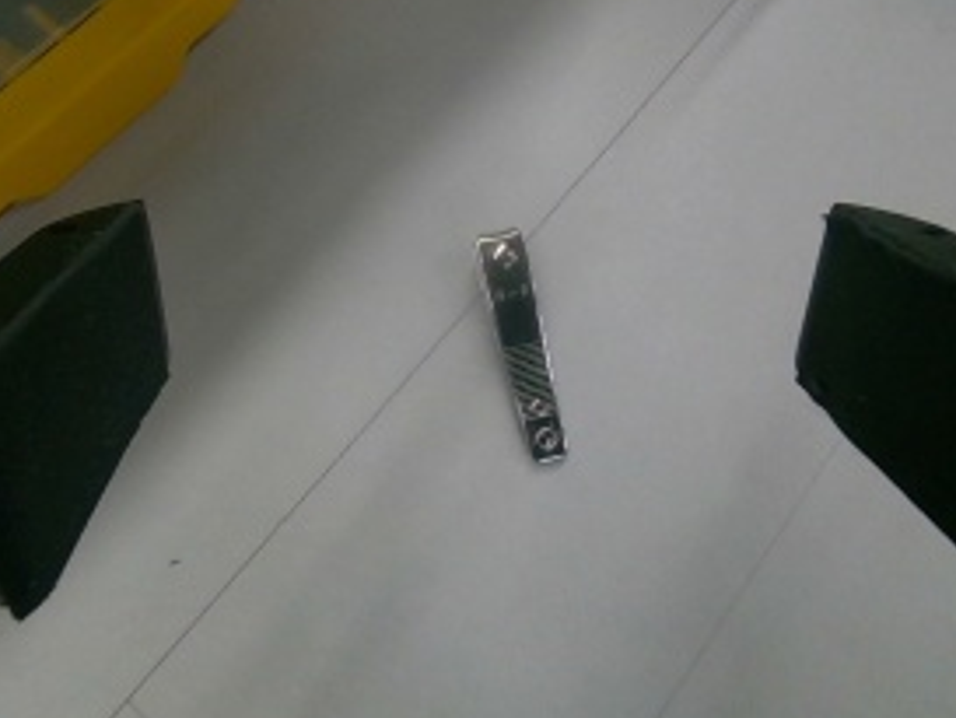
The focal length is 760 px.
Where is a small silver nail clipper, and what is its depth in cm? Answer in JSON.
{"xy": [523, 348], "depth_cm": 18.6}
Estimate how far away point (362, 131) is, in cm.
21.4
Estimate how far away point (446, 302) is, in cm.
19.8
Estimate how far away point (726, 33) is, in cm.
22.7
